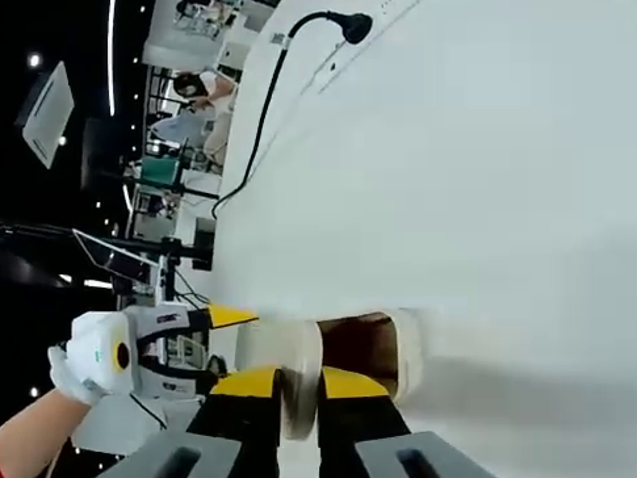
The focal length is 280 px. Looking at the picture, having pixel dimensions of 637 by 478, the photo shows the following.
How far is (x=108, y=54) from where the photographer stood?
273.4 centimetres

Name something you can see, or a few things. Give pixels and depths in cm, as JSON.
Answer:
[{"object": "case", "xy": [300, 363], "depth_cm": 10.6}]

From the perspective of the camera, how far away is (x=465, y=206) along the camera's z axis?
0.429 feet

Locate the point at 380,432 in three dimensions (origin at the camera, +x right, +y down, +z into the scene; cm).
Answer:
(1.9, 5.5, 6.4)

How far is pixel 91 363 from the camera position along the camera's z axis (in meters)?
0.145

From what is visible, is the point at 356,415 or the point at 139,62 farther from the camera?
the point at 139,62

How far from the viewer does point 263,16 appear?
9.720ft

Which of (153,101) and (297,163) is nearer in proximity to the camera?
(297,163)

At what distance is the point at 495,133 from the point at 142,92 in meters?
5.934

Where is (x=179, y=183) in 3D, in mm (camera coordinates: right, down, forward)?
(-936, -387, 1693)

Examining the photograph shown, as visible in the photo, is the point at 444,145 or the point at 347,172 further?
the point at 347,172

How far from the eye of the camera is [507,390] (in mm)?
90

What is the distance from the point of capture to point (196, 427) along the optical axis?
0.060m

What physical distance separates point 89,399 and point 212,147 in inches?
97.19

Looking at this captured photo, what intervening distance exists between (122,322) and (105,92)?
202.13 inches

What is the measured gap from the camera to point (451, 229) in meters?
0.137

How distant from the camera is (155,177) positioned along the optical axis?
157.2cm
